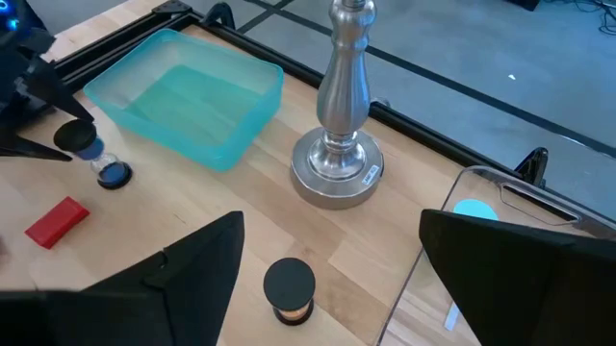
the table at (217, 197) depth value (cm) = 44
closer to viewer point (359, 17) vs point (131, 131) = point (359, 17)
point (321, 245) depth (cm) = 40
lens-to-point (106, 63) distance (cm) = 58
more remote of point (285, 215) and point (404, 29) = point (404, 29)
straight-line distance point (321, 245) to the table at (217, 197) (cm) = 16
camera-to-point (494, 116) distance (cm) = 164
